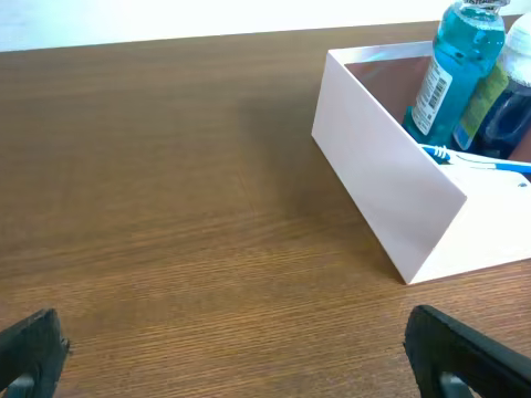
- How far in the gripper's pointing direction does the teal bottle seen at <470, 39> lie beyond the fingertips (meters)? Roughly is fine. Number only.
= 0.22
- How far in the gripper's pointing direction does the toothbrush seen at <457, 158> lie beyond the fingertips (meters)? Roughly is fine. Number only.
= 0.22
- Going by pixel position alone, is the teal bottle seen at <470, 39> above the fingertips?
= yes
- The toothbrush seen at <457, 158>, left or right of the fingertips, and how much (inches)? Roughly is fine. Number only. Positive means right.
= +7
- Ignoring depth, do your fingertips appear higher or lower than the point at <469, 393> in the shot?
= higher
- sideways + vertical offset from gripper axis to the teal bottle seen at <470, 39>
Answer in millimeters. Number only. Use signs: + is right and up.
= [+173, +63]
